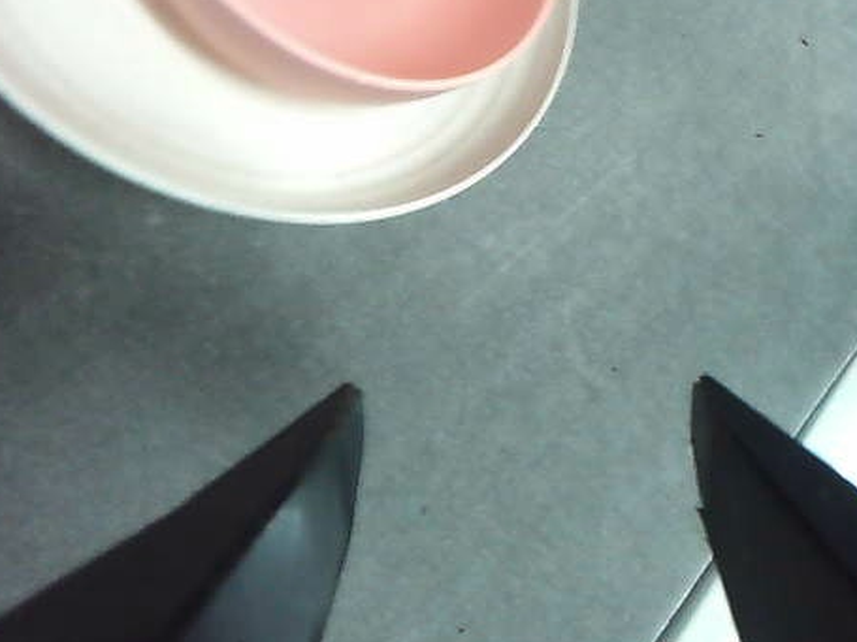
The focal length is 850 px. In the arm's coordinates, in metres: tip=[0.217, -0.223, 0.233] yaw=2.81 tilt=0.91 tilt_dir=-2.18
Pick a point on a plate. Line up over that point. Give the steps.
Plate: at (198, 134)
Going straight down, the gripper lands at: (332, 564)
Error right in the image ≈ -0.067 m
Error up in the image ≈ 0.131 m
Image right, in the arm's axes = (cos(yaw), sin(yaw)) = (cos(2.81), sin(2.81)) = (-0.946, 0.326)
Image up, in the arm's axes = (-sin(yaw), cos(yaw)) = (-0.326, -0.946)
Move = error right * image right + error up * image up = -0.067 * (-0.946, 0.326) + 0.131 * (-0.326, -0.946) = (0.021, -0.146) m
New position = tip + move = (0.217, -0.223) + (0.021, -0.146) = (0.238, -0.369) m
Length of the move = sqrt(0.021^2 + (-0.146)^2) = 0.148 m
Lined up already (within 0.02 m)? 0.148 >= 0.02, so no
